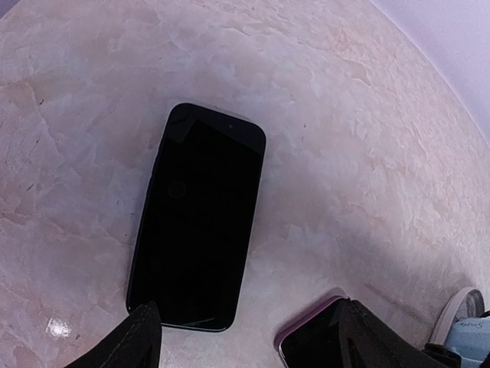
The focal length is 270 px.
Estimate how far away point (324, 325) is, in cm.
19.2
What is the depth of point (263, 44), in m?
0.23
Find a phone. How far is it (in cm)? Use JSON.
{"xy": [187, 268], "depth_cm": 16.2}
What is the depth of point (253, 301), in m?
0.18
